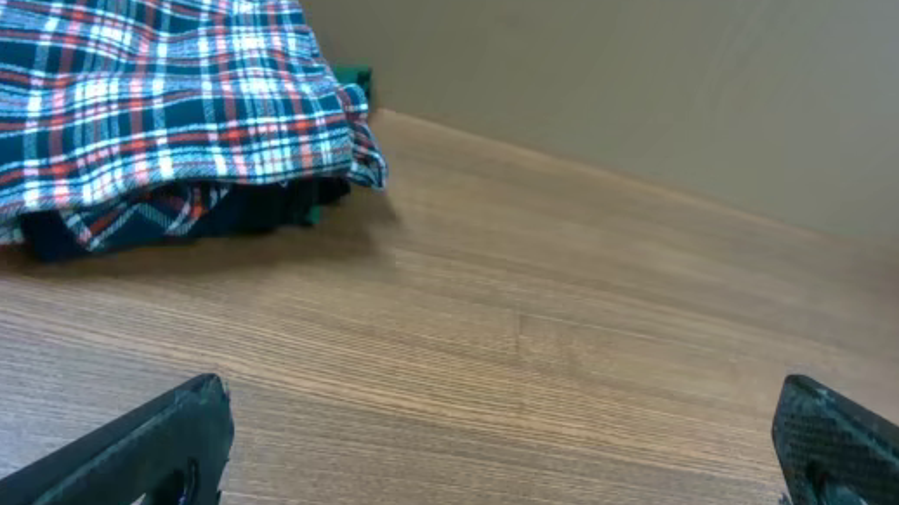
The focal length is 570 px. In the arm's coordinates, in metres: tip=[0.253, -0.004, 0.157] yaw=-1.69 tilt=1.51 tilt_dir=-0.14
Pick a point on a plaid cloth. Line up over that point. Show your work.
Plaid cloth: at (150, 92)
Going straight down, the gripper lands: below the picture
Error right in the picture: about -0.191 m
Error up in the picture: about 0.249 m
Picture right, in the arm's axes = (cos(yaw), sin(yaw)) = (cos(-1.69), sin(-1.69)) = (-0.119, -0.993)
Picture up, in the arm's axes = (-sin(yaw), cos(yaw)) = (0.993, -0.119)
Move = error right * picture right + error up * picture up = -0.191 * (-0.119, -0.993) + 0.249 * (0.993, -0.119) = (0.270, 0.160) m
Goal = tip + move = (0.253, -0.004) + (0.270, 0.160) = (0.523, 0.156) m
Distance to move = sqrt(0.270^2 + 0.160^2) = 0.314 m
Already lined up (within 0.02 m)? 0.314 >= 0.02, so no
